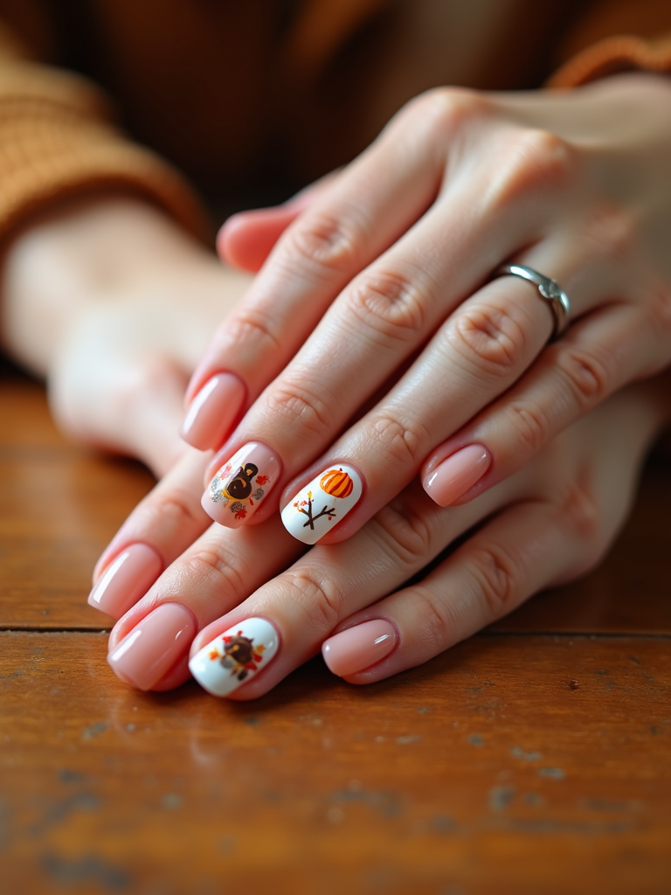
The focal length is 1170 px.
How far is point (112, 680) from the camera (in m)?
0.215
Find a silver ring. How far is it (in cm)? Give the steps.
Location: (545, 293)
Edges: (514, 264), (569, 322)
Span in the image = sqrt((569 - 514)**2 + (322 - 264)**2) = 80 px
True span ~ 1.7 cm
Distance from the camera = focal length * true span / span in the image = 1170 * 1.7 / 80 = 24.9 cm
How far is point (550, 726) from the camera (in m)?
0.205
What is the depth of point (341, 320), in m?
0.244
